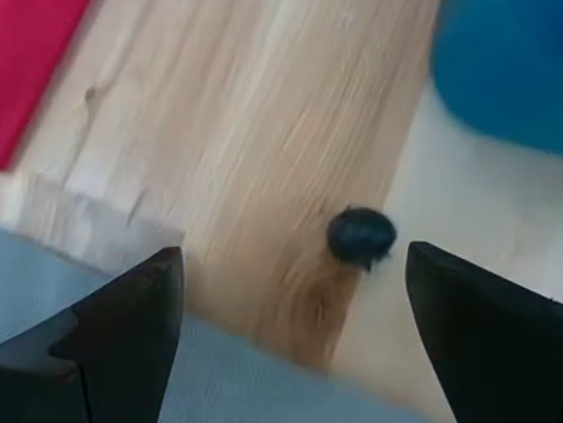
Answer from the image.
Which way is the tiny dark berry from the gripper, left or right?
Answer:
right
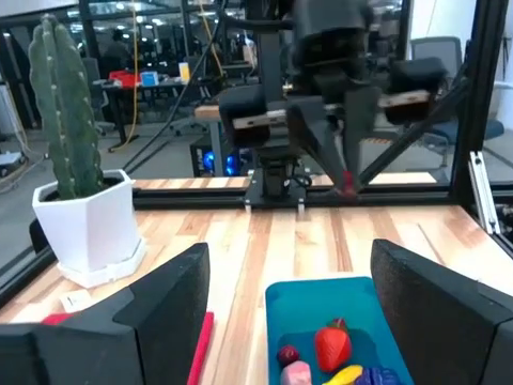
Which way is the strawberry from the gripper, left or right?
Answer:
right
